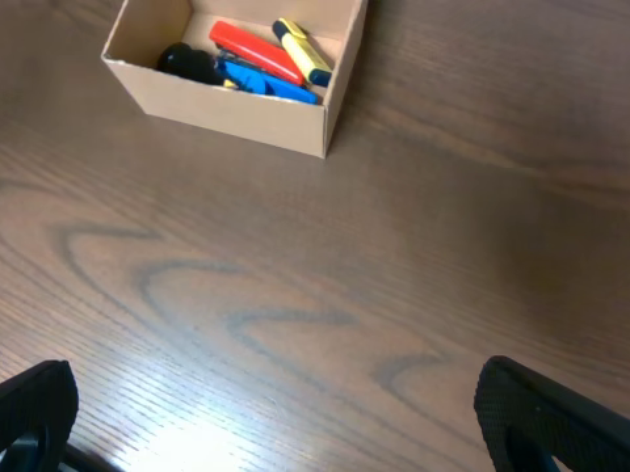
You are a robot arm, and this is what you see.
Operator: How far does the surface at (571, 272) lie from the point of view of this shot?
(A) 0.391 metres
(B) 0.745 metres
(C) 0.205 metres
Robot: A
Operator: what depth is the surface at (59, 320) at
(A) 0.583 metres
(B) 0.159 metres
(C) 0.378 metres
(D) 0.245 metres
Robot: C
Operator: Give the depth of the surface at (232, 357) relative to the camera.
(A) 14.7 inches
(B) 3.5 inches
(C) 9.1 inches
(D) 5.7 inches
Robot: A
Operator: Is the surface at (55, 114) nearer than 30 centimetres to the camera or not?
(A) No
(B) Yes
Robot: A
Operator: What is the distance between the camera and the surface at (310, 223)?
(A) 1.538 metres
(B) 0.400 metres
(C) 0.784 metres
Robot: B
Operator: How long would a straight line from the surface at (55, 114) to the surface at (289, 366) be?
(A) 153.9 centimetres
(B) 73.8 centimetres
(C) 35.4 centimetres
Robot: C
